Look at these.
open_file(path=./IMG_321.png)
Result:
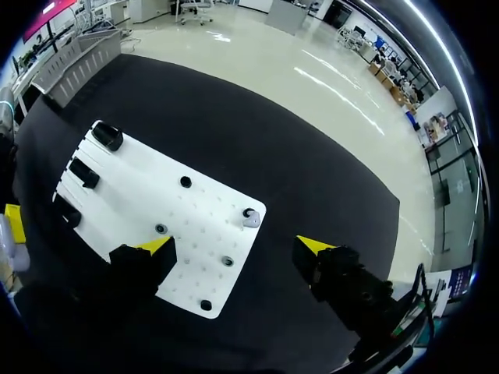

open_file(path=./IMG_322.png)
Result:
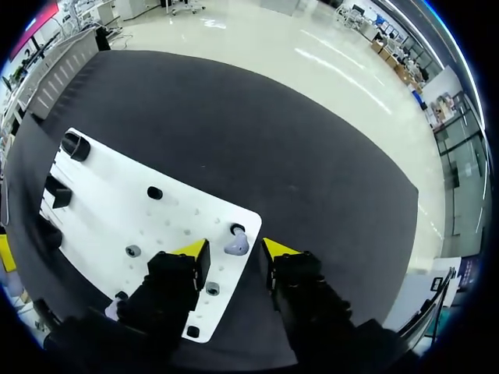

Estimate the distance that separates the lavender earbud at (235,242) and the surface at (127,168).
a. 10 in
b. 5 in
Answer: b
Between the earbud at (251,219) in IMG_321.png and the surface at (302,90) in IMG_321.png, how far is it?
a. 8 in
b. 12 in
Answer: b
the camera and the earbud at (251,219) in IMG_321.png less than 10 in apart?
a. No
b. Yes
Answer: b
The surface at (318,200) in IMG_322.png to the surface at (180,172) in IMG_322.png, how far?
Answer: 6 in
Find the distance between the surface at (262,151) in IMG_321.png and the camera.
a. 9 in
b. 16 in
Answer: a
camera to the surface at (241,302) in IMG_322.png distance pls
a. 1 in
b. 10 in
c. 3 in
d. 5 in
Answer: d
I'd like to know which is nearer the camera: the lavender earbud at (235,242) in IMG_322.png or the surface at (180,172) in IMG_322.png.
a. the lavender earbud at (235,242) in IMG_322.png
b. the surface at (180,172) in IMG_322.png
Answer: a
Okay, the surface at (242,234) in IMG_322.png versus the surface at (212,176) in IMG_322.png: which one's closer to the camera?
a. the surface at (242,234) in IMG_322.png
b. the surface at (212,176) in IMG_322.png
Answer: a
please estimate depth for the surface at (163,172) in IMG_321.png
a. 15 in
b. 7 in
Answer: b
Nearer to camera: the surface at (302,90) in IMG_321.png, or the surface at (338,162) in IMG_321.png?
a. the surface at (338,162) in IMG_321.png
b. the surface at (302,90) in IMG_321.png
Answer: a
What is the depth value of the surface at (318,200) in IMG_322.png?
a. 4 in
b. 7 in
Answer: b
